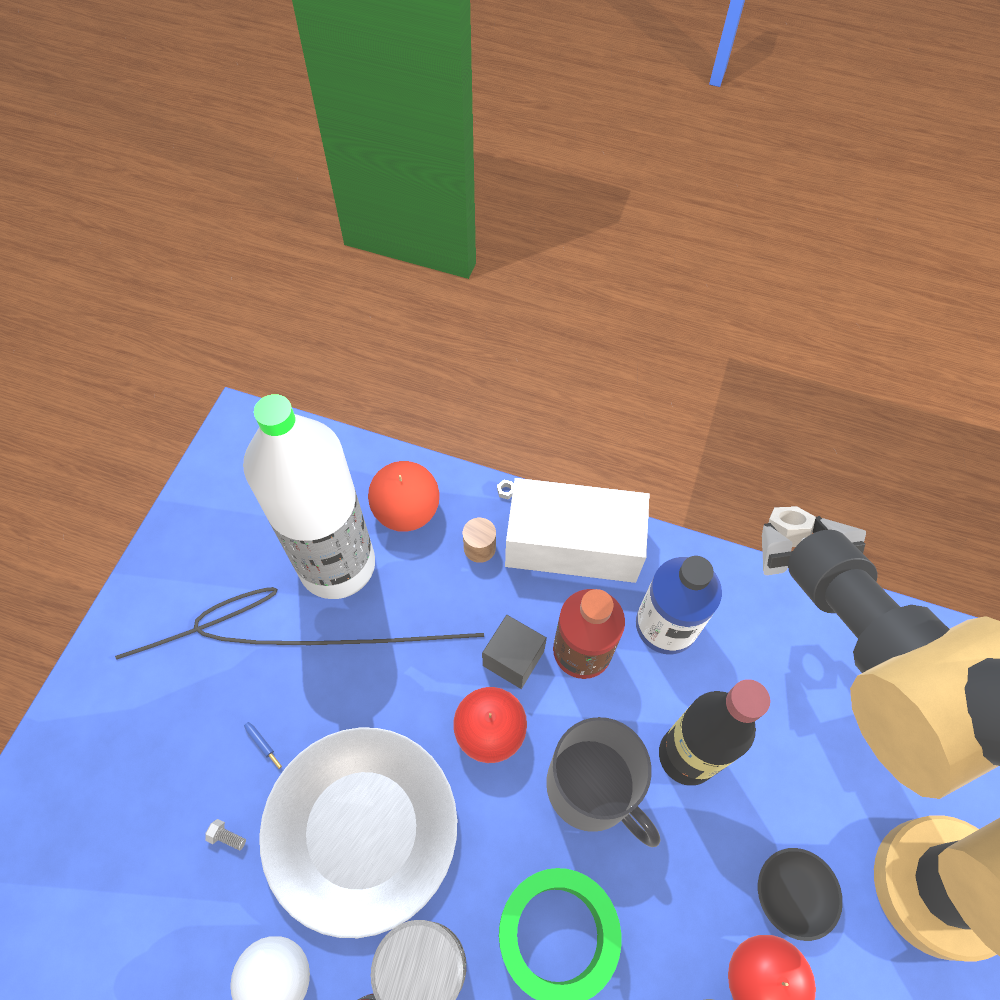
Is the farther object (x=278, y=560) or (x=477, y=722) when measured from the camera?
(x=278, y=560)

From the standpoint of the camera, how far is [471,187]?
1866 millimetres

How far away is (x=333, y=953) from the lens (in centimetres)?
76.2

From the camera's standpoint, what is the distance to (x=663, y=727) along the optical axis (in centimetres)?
86.0

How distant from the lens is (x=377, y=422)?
1.882 metres

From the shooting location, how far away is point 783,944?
72.1cm

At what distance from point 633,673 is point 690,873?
19.9 cm

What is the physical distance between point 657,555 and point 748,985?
1.405ft

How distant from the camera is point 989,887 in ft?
2.044

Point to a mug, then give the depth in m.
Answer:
(601, 778), 0.832 m

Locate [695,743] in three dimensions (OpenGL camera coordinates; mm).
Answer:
(169, -211, -716)

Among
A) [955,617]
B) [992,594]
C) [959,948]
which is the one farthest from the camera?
[992,594]

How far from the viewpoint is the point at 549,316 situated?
2029 mm

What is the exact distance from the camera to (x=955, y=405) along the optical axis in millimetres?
1919

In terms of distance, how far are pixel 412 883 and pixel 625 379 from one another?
1383mm

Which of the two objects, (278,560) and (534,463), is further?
(534,463)

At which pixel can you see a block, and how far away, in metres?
(513, 651), 0.846 metres

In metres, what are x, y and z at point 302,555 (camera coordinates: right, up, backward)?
(-0.195, -0.055, -0.818)

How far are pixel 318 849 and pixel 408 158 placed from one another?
4.850ft
